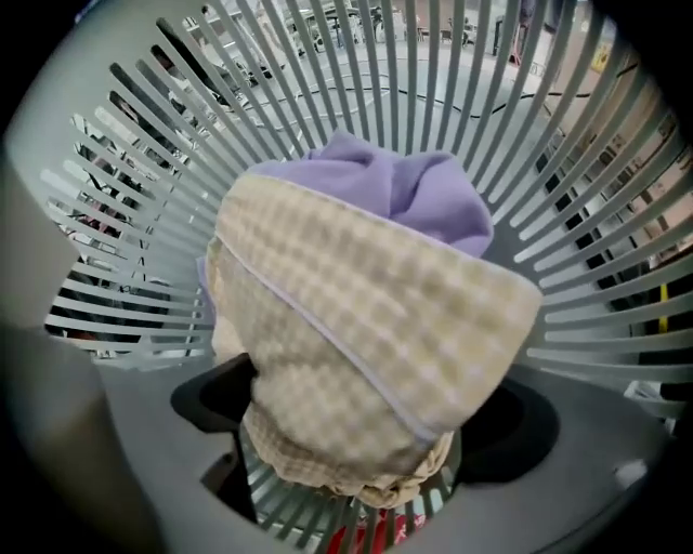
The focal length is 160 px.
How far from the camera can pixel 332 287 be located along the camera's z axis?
0.073 meters

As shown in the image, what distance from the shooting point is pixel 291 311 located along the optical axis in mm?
78

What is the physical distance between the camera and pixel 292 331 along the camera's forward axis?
7.7cm

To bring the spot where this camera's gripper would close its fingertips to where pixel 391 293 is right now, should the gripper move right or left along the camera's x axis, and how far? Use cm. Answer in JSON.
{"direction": "right", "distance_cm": 2.6}

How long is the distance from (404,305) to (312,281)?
0.043 meters

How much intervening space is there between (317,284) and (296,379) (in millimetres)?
50

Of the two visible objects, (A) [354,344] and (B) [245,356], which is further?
(B) [245,356]

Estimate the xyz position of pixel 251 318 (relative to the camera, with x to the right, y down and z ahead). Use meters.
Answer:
(-0.059, 0.026, 0.096)

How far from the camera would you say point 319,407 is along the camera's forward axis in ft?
0.203

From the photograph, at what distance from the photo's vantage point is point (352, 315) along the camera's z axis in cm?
6.7

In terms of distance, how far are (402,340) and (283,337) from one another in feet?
0.193

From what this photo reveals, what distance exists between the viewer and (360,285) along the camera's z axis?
70mm

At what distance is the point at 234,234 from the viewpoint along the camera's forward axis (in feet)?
0.390

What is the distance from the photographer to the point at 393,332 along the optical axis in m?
0.061

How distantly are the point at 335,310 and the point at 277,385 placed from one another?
0.183ft

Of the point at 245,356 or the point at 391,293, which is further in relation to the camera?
the point at 245,356

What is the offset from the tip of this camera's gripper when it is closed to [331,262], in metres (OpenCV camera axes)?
(0.002, -0.060, -0.030)

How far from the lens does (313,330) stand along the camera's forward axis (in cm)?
7.1

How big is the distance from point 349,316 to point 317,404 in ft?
0.143

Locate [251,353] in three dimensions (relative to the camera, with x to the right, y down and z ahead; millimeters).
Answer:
(-60, 50, 94)

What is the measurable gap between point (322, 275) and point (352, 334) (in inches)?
1.21

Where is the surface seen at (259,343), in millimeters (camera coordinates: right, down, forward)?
(-52, 40, 90)

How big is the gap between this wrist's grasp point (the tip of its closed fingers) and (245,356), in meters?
0.058
